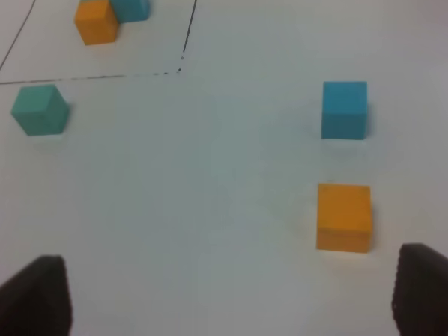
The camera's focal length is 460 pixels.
Q1. how much left or right till im lined up with the blue cube near (344, 110)
A: right: 0.126 m
B: left: 0.126 m
A1. A

Q2. How much left-right adjustment before the fingers are lined up with the teal cube near (40, 110)?
A: left: 0.170 m
B: right: 0.170 m
A2. A

Q3. Which way is the orange cube near (344, 217) from the fingertips, left or right, and how far?
A: left: 0.105 m
B: right: 0.105 m
A3. B

Q4. How far ahead along the tool axis is the blue cube near (344, 110) from the TCP?
A: 0.151 m
B: 0.579 m
C: 0.077 m
D: 0.296 m
A4. D

